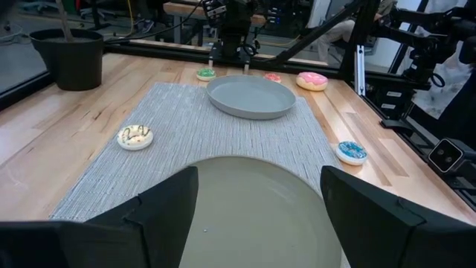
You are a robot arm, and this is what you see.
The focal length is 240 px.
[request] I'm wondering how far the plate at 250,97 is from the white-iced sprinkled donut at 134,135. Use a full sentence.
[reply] Measured in 3D, the distance from the white-iced sprinkled donut at 134,135 to the plate at 250,97 is 282 mm.
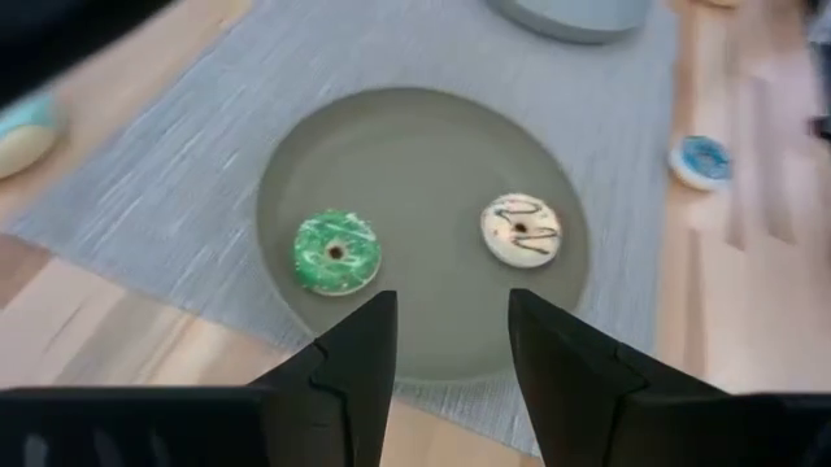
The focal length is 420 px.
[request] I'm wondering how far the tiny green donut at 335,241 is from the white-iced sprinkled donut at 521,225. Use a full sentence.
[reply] Measured in 3D, the distance from the white-iced sprinkled donut at 521,225 to the tiny green donut at 335,241 is 113 mm.
